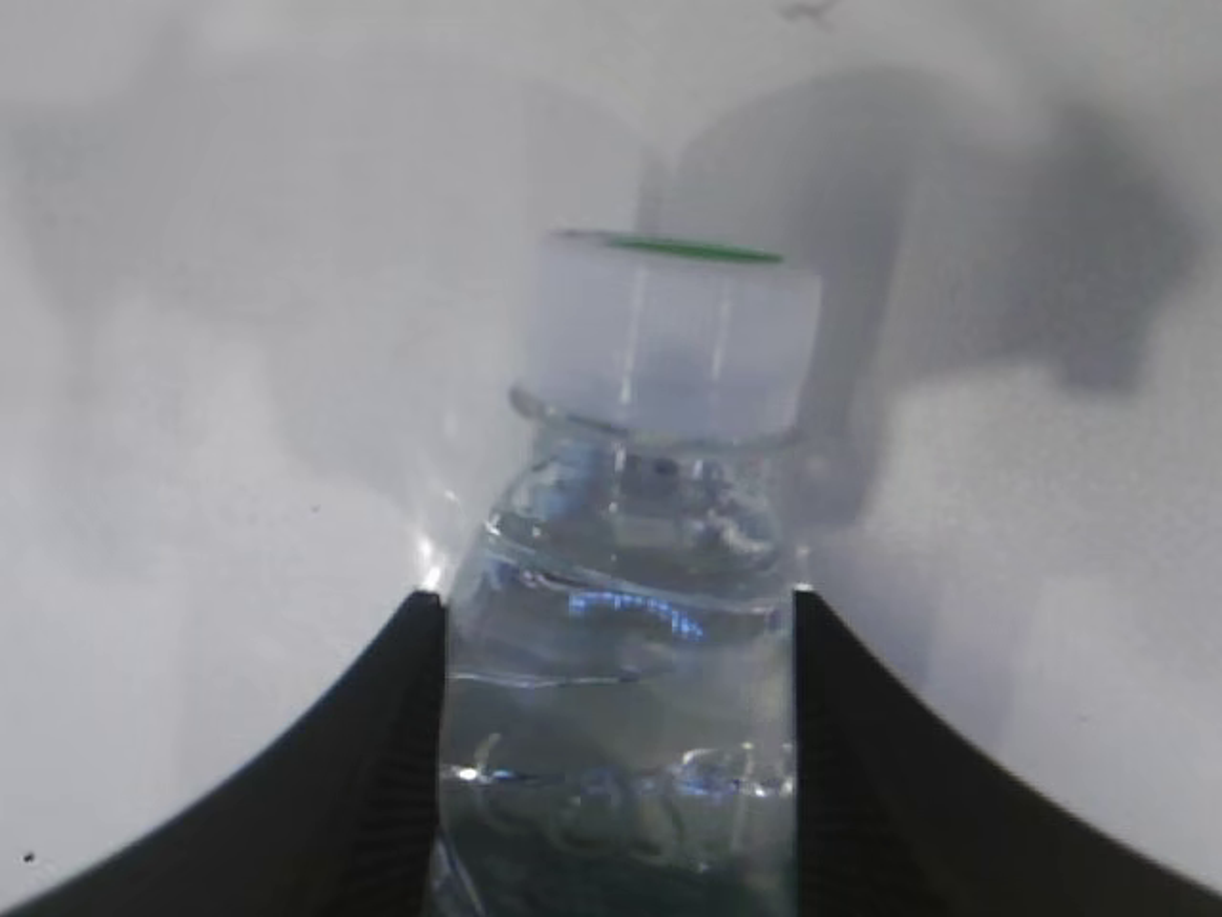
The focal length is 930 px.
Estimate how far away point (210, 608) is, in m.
0.157
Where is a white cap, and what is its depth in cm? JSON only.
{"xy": [669, 331], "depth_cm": 13.2}
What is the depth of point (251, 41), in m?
0.125
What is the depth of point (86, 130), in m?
0.132
